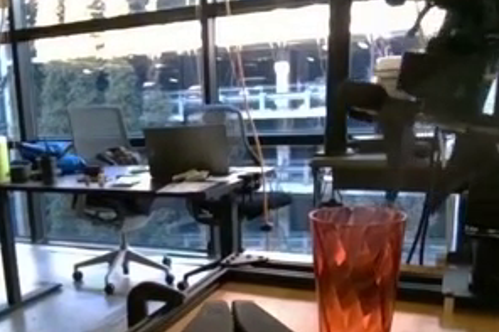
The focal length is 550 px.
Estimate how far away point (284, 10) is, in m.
3.450
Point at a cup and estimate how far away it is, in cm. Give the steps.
Pixel: (358, 233)
Opposite edges: (317, 290), (395, 290)
Size in the image = 395 - 317 = 78 px
Real size ≈ 7.4 cm
Depth = focal length × real size / size in the image = 550 × 7.4 / 78 = 52.2 cm
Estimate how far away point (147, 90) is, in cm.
396.8
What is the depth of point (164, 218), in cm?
382.3
